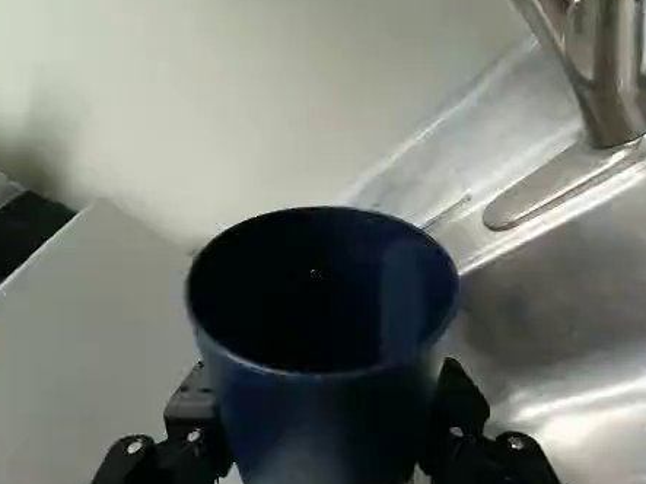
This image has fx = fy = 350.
**Question:** Point <199, 235> closer than 1.2 m to the lens?
A) Yes
B) No
**Answer:** A

**Question:** Looking at this photo, what's the depth of the faucet at <608, 59>?
A) 0.160 m
B) 0.240 m
**Answer:** B

**Question:** Work out how much farther point <270, 43> lies from the camera than point <589, 107> does.
A) 0.119 m
B) 0.077 m
C) 0.185 m
D) 0.050 m
**Answer:** A

